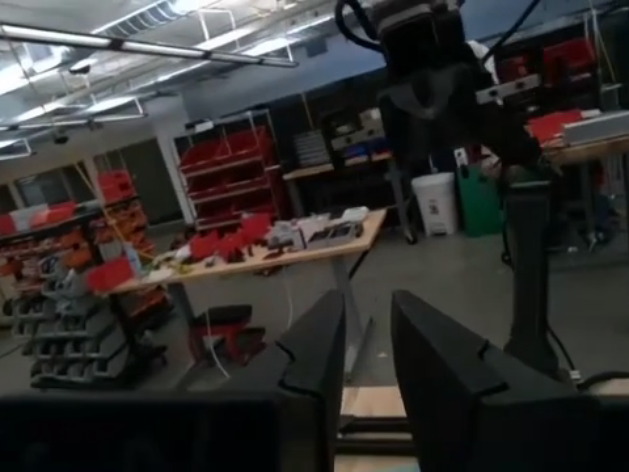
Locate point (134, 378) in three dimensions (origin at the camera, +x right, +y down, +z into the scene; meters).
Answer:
(-1.268, 1.004, 3.037)

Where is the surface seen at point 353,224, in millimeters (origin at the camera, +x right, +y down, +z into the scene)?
(221, -63, 2407)

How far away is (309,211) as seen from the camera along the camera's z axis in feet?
15.954

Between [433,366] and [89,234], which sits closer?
[433,366]

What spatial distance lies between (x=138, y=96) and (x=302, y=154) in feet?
8.555

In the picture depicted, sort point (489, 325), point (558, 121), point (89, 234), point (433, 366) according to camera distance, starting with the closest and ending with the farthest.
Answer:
point (433, 366) → point (558, 121) → point (489, 325) → point (89, 234)

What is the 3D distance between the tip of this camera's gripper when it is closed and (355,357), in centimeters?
256.4

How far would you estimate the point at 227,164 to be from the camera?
488.0 centimetres

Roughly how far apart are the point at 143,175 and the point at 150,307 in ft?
9.431

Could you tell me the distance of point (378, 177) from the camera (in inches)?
178.60

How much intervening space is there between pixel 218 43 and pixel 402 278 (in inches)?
124.16

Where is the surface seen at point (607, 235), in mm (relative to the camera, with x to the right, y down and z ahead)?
(2189, -5, 3036)

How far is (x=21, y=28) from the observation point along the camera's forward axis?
8.299 ft

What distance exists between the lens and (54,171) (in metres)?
5.815

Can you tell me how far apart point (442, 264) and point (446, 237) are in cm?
70.4

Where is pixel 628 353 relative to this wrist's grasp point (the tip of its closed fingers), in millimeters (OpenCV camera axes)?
(1514, 552, 1857)

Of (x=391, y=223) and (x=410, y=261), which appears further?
(x=391, y=223)

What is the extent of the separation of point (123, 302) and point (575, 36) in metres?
4.492

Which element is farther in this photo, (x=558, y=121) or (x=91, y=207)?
(x=91, y=207)

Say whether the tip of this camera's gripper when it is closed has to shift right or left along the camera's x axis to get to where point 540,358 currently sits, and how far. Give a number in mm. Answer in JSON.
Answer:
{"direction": "right", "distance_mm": 300}

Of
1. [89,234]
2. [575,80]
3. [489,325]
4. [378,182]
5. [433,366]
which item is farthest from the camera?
[378,182]

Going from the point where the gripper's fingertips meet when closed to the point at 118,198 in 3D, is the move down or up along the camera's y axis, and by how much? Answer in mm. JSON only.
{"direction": "up", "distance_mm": 342}

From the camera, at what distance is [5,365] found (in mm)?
4071

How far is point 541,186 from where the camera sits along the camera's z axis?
1.895 feet

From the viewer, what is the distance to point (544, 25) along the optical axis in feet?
13.022

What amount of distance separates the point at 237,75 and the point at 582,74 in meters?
3.848

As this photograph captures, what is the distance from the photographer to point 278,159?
4.918 metres
